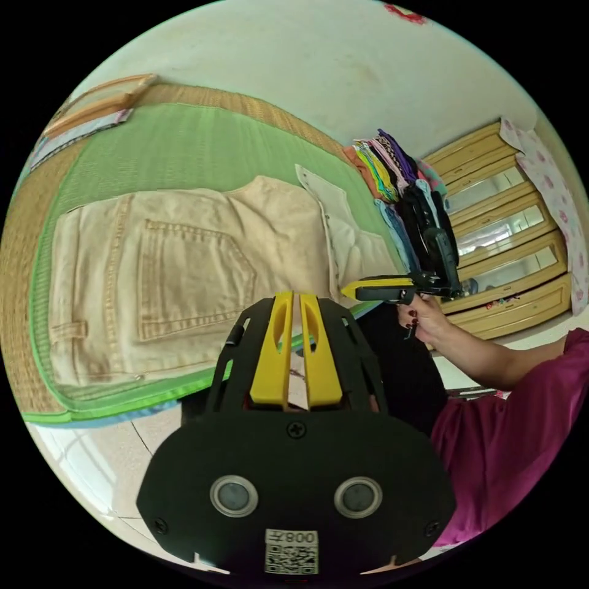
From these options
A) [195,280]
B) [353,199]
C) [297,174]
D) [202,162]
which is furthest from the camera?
[353,199]

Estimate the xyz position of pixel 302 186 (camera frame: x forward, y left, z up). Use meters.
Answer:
(0.662, -0.016, 0.504)

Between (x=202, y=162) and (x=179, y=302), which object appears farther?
(x=202, y=162)

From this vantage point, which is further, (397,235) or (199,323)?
(397,235)

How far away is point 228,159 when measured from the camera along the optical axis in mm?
465

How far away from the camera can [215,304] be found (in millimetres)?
316

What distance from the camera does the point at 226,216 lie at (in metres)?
0.380

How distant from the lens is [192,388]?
0.266m

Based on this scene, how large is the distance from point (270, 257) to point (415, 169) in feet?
5.138

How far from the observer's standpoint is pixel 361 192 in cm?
110.8

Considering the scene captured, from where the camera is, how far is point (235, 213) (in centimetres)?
40.2

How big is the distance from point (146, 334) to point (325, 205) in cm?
79.8

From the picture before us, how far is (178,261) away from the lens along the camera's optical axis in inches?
11.26

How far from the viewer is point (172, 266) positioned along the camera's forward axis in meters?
0.275

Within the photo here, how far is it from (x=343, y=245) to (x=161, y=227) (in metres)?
0.616

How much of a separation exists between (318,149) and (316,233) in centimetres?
90.4

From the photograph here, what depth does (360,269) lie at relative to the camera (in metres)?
0.696

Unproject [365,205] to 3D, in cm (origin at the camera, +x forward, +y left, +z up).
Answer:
(106.3, -47.2, 68.0)

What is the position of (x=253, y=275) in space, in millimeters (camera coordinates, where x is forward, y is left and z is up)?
(396, 107, 62)

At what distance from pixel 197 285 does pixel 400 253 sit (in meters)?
1.417

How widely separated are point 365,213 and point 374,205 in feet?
1.086

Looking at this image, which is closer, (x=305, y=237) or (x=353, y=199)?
(x=305, y=237)

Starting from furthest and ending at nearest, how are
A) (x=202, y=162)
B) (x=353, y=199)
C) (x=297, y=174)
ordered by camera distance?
(x=353, y=199)
(x=297, y=174)
(x=202, y=162)
